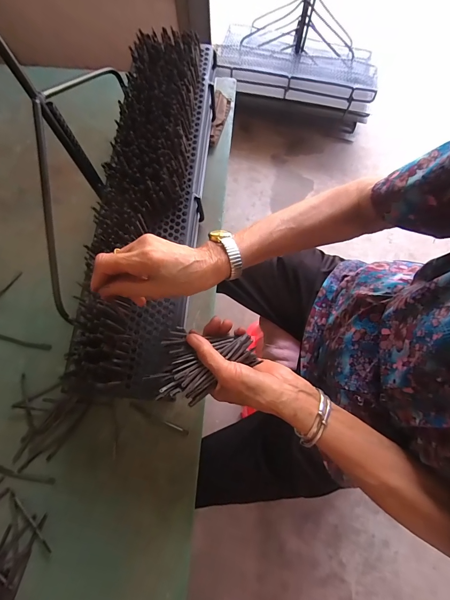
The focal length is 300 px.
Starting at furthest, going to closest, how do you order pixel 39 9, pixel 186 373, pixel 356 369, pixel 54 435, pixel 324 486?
pixel 39 9, pixel 324 486, pixel 54 435, pixel 356 369, pixel 186 373

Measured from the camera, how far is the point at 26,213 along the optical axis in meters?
0.554

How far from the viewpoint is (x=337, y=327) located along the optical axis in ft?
1.530

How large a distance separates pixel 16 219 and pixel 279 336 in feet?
1.773

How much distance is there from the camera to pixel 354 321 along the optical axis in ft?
1.386

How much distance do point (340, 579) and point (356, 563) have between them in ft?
0.212

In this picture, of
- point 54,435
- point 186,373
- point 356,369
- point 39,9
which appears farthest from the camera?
point 39,9

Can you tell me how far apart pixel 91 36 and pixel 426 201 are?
1.595 meters

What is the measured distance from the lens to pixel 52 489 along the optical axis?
43.3 cm

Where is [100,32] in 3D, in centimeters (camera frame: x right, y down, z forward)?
(-52.0, -112.0, 127.6)

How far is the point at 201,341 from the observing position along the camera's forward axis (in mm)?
350

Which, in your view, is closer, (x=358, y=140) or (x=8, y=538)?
(x=8, y=538)

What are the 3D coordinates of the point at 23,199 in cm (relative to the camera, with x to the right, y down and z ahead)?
(-36.8, -18.4, 55.7)

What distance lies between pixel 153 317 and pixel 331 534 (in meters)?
0.973

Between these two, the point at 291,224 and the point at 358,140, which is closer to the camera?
the point at 291,224

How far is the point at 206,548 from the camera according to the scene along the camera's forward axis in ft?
2.961

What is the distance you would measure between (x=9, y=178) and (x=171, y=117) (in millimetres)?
331

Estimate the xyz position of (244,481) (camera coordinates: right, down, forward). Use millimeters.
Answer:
(32, 297, 500)

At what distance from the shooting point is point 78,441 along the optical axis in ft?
1.470

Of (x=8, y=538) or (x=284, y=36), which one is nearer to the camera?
(x=8, y=538)

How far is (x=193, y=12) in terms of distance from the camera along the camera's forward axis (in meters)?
1.214

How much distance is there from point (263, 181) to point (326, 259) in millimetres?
873

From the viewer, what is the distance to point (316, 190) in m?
1.300
